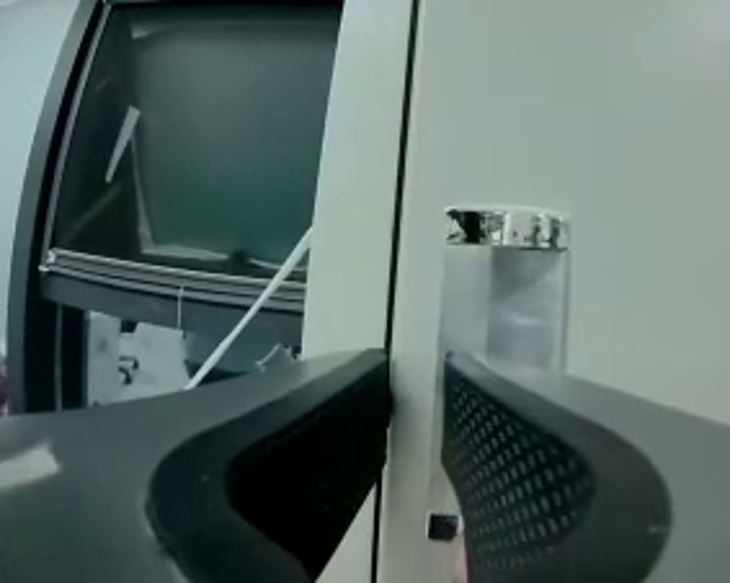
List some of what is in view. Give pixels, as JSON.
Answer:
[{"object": "chrome-topped handle", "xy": [504, 269]}]

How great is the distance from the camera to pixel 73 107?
0.872 metres

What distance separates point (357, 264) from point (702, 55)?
0.182 m

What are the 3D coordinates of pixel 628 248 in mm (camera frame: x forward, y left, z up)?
(131, -101, 12)

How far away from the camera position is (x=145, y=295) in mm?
893

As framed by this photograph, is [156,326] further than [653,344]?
Yes

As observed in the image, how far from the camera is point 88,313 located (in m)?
1.094

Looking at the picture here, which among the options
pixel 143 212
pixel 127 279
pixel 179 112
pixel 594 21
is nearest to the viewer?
pixel 594 21

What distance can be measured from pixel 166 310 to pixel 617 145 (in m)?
0.949

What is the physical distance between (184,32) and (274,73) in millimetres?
333

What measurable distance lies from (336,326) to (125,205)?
1.260 meters

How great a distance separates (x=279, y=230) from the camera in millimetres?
1033

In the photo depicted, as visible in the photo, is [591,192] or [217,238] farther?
[217,238]

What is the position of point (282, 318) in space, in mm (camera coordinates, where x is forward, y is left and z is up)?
(863, 176, -60)

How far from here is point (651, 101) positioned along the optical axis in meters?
0.120

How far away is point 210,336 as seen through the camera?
0.938 meters

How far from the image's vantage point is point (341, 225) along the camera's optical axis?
141mm

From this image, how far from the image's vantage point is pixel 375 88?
0.136 meters
